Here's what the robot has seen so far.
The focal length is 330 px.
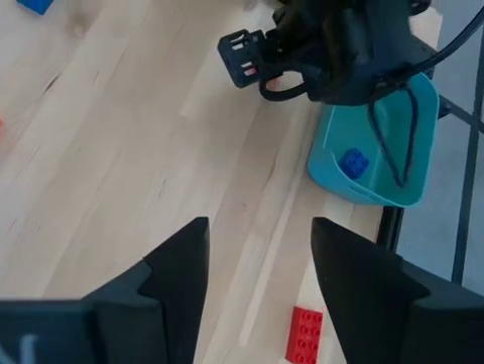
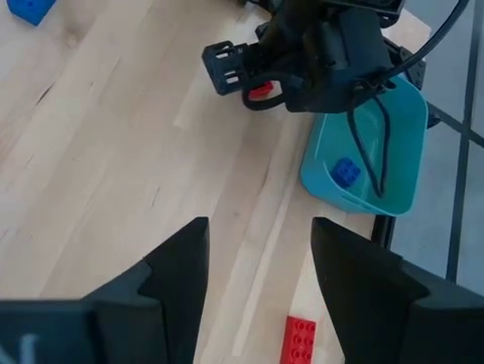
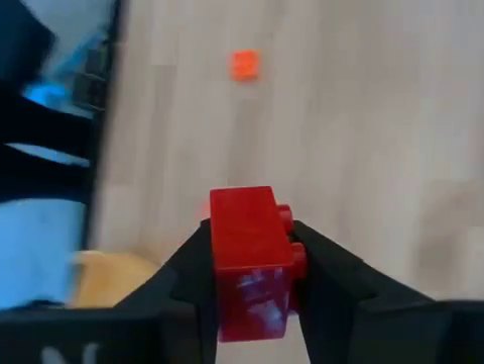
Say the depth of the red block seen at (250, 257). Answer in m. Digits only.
0.082
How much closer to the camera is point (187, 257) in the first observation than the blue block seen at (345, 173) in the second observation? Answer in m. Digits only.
0.403
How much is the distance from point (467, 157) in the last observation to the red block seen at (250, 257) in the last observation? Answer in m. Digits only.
0.386
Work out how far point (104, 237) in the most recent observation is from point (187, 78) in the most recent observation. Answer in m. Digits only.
0.260
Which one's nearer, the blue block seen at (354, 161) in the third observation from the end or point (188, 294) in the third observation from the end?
point (188, 294) in the third observation from the end
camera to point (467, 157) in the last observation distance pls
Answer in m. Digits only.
0.375
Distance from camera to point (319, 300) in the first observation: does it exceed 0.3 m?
Yes
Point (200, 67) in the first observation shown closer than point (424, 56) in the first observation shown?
No
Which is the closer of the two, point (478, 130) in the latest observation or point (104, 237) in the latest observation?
point (478, 130) in the latest observation
